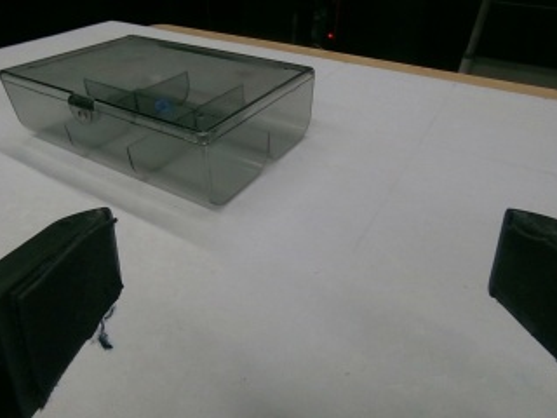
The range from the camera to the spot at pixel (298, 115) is ten inches.
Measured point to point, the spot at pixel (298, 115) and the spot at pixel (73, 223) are eight inches apart.
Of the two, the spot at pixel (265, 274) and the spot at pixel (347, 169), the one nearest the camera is the spot at pixel (265, 274).
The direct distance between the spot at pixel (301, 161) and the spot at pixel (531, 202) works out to six inches.
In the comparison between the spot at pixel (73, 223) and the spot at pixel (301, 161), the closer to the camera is the spot at pixel (73, 223).
